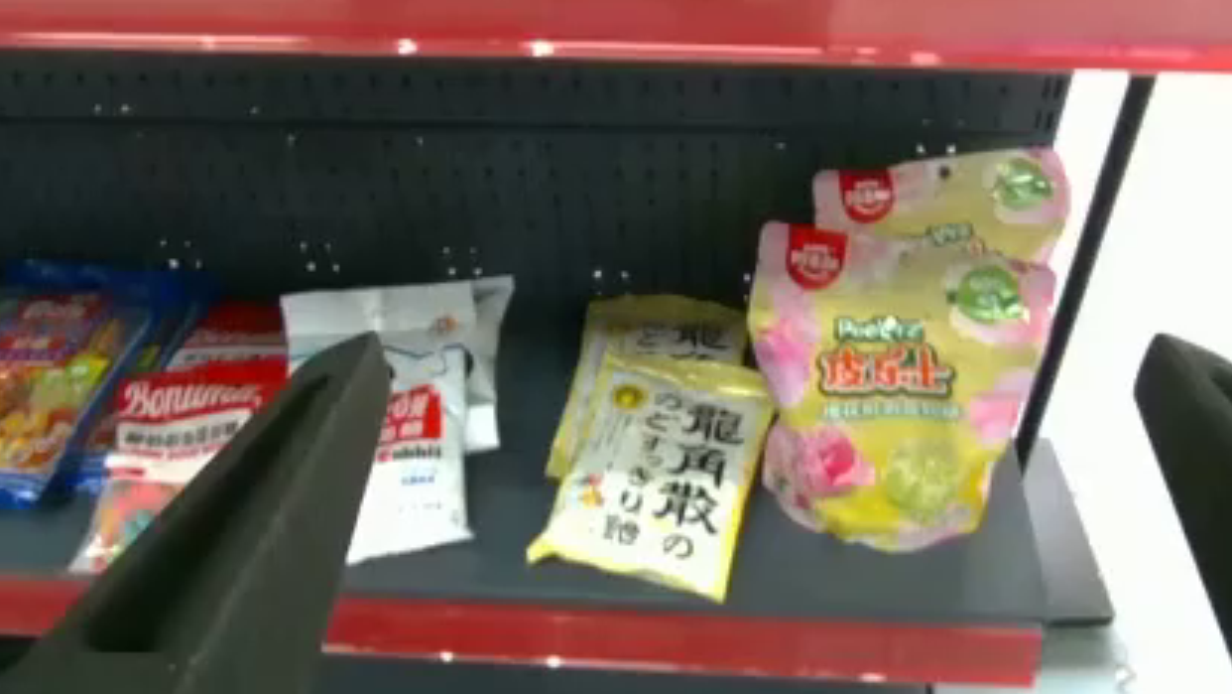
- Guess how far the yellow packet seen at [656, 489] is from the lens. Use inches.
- 26.2 in
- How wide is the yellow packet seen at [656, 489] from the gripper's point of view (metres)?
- 0.121 m
